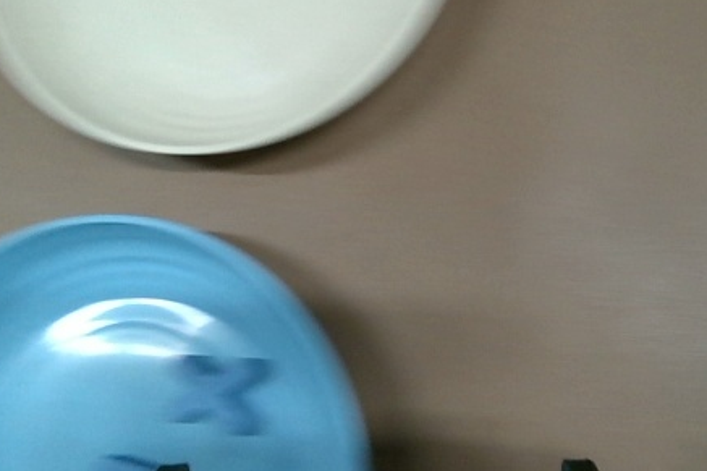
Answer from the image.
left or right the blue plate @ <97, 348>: left
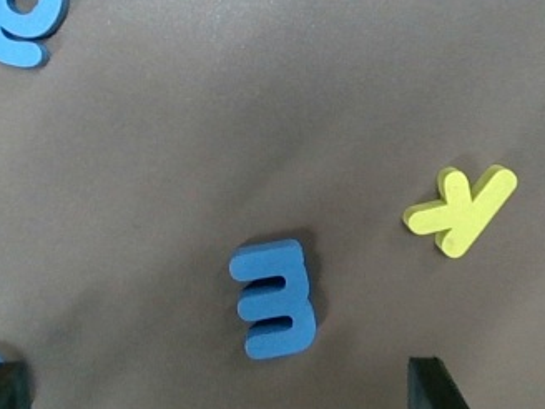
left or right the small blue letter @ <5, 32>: left
